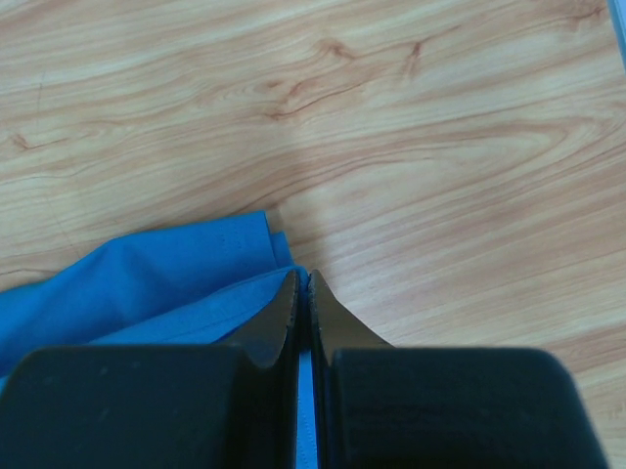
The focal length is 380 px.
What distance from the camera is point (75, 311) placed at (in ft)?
0.589

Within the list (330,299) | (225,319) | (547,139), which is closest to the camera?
(330,299)

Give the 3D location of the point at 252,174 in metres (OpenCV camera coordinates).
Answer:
(-0.027, -0.029, 0.186)

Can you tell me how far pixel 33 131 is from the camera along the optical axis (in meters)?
0.180

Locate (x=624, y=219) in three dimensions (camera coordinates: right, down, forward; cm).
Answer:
(16.4, -0.7, 19.5)

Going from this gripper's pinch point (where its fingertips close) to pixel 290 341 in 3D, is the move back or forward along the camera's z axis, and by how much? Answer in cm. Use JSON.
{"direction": "back", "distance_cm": 6.4}

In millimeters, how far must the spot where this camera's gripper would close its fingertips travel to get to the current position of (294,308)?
41

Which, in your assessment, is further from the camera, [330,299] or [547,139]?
[547,139]

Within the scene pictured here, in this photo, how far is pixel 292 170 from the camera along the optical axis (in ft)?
0.611

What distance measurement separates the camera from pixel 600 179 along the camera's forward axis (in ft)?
0.634

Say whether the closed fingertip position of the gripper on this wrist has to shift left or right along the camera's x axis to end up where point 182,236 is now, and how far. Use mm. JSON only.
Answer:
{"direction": "left", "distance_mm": 59}

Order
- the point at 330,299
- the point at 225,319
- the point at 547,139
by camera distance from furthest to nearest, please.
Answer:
the point at 547,139 > the point at 225,319 > the point at 330,299

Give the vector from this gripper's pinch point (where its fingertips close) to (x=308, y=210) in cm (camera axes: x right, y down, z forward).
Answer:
(0.1, -3.1, 3.8)

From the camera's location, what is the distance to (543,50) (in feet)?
0.623

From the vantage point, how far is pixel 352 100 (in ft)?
0.612

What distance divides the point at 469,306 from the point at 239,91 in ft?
0.518

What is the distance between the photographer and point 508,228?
0.192 meters

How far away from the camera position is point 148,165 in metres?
0.183

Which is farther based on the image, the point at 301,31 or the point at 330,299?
the point at 301,31

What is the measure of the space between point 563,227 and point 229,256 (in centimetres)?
17.0

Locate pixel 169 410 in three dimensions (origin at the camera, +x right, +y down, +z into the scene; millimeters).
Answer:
(-11, 15, 31)

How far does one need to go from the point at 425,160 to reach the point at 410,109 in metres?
0.026

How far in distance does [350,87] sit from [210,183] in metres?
0.083

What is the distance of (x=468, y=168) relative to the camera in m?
0.190

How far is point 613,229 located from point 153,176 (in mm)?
236

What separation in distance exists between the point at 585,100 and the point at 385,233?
0.406ft

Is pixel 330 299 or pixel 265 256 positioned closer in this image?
pixel 330 299
